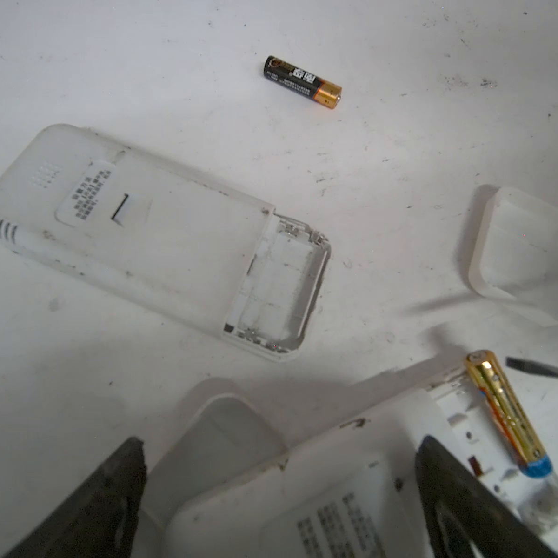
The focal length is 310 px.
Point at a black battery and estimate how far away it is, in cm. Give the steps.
Position in the image: (281, 72)
Edges: (264, 64), (339, 99)
Size in pixels = sqrt((339 - 264)^2 + (99 - 64)^2) = 83 px
Physical size: about 4.4 cm
Distance from the camera = focal length * physical size / size in pixels = 310 * 4.4 / 83 = 16.4 cm
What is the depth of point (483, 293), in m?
0.137
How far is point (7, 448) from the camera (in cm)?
10.3
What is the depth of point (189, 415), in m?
0.112
